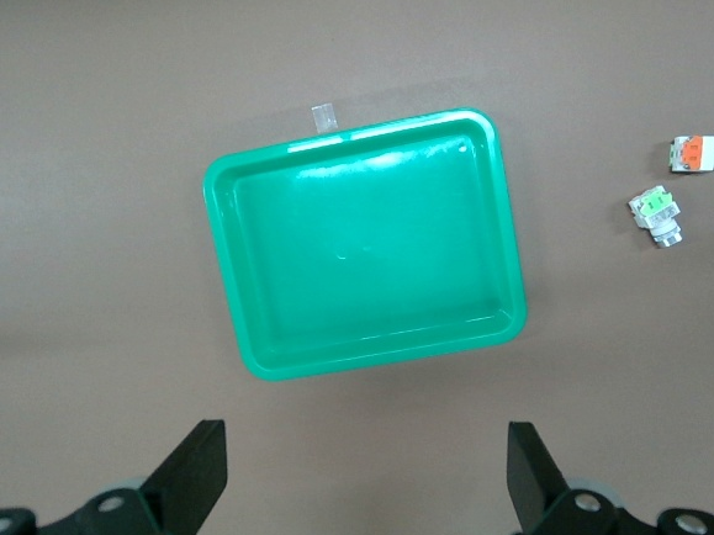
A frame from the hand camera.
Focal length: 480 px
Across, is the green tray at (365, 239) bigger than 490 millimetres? Nope.
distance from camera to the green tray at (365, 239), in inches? 22.1
